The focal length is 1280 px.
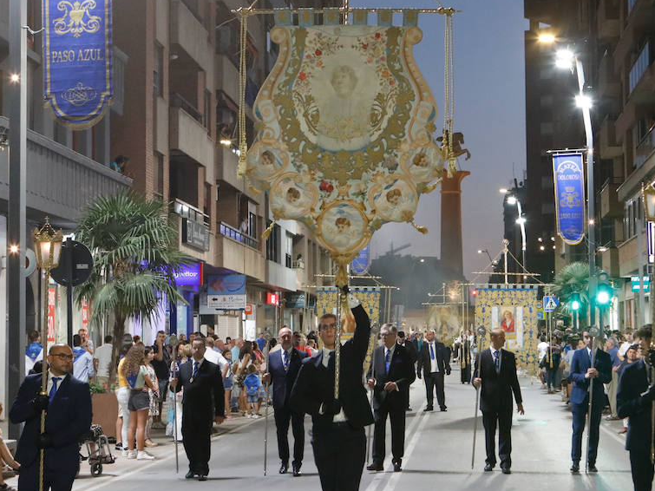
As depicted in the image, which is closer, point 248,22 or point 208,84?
point 208,84

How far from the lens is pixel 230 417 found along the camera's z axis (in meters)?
31.2

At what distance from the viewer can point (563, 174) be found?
145 ft

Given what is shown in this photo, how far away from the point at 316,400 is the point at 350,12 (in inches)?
277

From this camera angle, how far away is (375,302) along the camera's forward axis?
4335 cm

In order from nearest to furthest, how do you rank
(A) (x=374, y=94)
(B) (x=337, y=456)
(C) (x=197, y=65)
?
(B) (x=337, y=456), (A) (x=374, y=94), (C) (x=197, y=65)

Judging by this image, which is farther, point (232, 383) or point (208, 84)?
point (208, 84)

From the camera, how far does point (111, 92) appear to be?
74.8 ft

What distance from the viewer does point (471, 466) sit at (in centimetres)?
1859

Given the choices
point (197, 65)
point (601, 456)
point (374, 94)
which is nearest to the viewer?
point (374, 94)

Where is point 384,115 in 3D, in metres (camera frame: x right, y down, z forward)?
(0.73, -1.66, 16.29)

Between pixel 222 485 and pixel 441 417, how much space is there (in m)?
13.6

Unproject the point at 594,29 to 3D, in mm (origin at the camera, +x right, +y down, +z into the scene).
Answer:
(15132, -12268, 71406)

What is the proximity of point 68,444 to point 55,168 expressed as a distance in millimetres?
19887

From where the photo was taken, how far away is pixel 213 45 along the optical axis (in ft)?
162

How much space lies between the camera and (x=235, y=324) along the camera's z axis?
5719cm

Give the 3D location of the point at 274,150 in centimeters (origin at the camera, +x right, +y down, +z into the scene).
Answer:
(-67, -120, 1625)

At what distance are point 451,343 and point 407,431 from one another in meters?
22.1

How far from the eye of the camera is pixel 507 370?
18.4 metres

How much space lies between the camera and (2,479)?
54.1 ft

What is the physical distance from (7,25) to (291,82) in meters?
13.8

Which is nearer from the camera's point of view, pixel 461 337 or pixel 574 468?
pixel 574 468

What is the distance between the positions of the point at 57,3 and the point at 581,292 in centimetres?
3608
